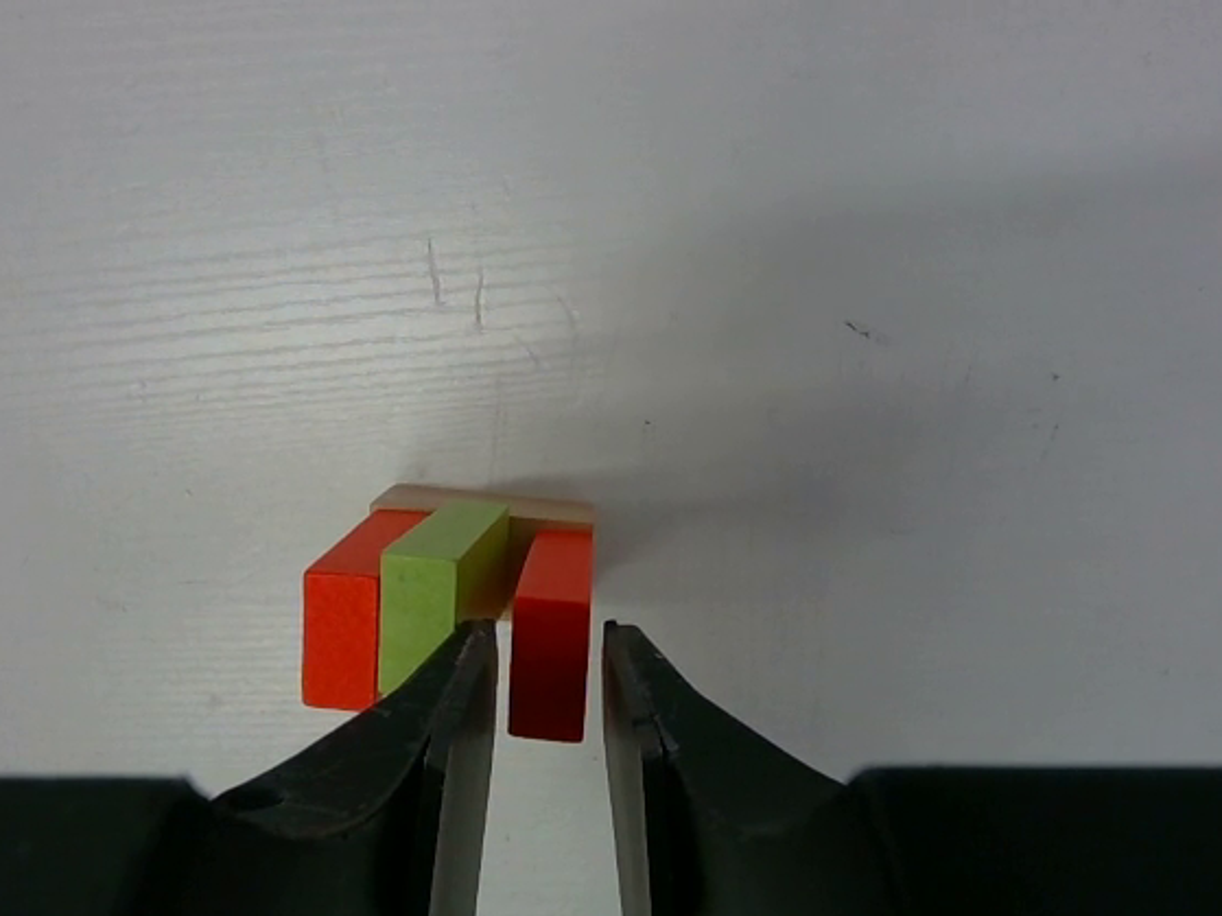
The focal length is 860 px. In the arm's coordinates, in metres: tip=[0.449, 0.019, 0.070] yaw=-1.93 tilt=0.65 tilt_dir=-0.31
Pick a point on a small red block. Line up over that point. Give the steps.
Small red block: pixel (556, 580)
Spot straight below the gripper: (545, 641)
Gap right in the picture ~ 0.002 m
Gap up in the picture ~ 0.010 m
Picture right, in the arm's axes = (cos(yaw), sin(yaw)) = (cos(-1.93), sin(-1.93)) = (-0.352, -0.936)
Picture up, in the arm's axes = (-sin(yaw), cos(yaw)) = (0.936, -0.352)
Move = gap right * picture right + gap up * picture up = 0.002 * (-0.352, -0.936) + 0.010 * (0.936, -0.352) = (0.009, -0.005) m
Goal = tip + move = (0.449, 0.019) + (0.009, -0.005) = (0.458, 0.014) m
Length of the move = sqrt(0.009**2 + (-0.005)**2) = 0.010 m
Lined up to begin with (within 0.02 m)? 0.010 < 0.02, so yes
